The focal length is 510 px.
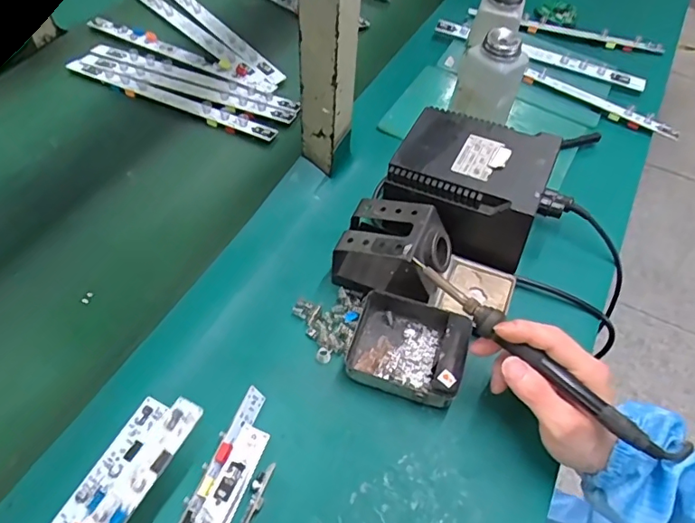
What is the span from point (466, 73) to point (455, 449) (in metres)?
0.38

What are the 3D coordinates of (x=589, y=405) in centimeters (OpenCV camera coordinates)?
(16.3, 9.7, 34.6)

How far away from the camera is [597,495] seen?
0.38 meters

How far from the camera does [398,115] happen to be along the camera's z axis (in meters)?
0.62

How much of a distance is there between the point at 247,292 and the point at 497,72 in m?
0.34

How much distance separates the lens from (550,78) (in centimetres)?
66.5

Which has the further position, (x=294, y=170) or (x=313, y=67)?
(x=294, y=170)

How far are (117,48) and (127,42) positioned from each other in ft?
0.06

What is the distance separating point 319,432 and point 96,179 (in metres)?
0.36

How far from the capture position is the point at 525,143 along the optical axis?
0.48 m

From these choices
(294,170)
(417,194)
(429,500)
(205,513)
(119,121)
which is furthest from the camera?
(119,121)

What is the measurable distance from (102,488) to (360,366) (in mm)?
209

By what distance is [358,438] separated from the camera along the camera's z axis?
40.4 cm

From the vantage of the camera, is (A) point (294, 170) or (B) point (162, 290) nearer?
(B) point (162, 290)

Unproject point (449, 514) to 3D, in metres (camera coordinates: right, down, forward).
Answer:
(0.075, 0.184, 0.377)

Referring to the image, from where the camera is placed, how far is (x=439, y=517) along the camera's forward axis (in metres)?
0.38

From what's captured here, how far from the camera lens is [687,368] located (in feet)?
4.03

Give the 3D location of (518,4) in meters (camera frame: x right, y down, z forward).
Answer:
(0.191, -0.287, 0.570)

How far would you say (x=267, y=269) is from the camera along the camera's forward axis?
492 mm

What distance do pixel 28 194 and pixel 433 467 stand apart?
1.552 ft

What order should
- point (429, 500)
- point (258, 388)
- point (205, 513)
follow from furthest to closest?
point (258, 388) → point (429, 500) → point (205, 513)

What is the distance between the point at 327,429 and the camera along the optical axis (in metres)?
0.41
